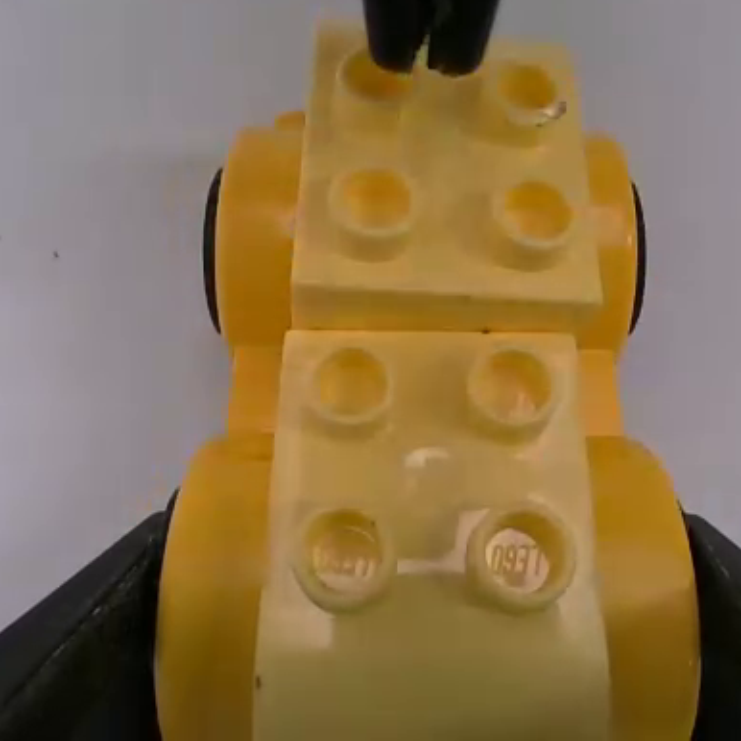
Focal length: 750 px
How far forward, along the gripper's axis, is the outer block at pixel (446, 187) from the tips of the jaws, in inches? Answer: 0.4 inches
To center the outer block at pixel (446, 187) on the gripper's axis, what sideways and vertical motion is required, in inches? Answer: 0.1 inches right, 1.8 inches up
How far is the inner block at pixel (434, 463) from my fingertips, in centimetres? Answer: 2.6 centimetres
